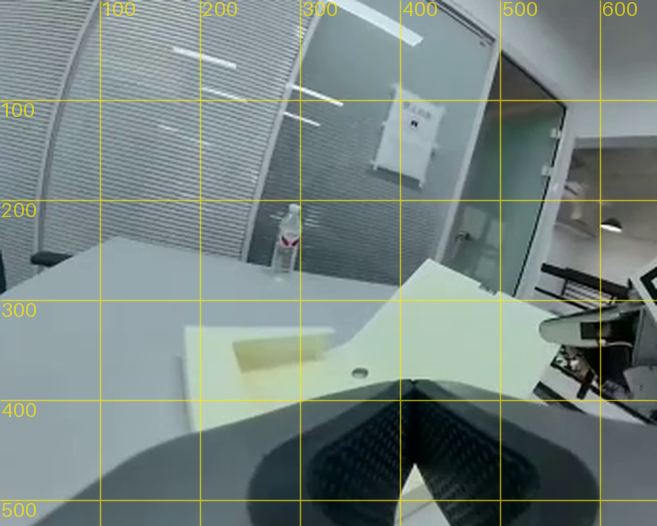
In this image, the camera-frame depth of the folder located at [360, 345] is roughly 560 mm.
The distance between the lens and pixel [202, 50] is 1170 mm.
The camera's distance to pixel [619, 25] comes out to 1189 mm.
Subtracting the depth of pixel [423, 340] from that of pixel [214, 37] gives 670 mm.
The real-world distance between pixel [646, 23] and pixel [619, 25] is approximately 277 mm.
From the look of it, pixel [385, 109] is 1391 mm from the camera.
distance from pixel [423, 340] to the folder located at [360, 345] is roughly 130 mm
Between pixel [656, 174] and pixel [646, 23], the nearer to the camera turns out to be pixel [646, 23].
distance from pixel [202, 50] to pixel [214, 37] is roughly 82 mm
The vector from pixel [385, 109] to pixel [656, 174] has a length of 3932 mm.
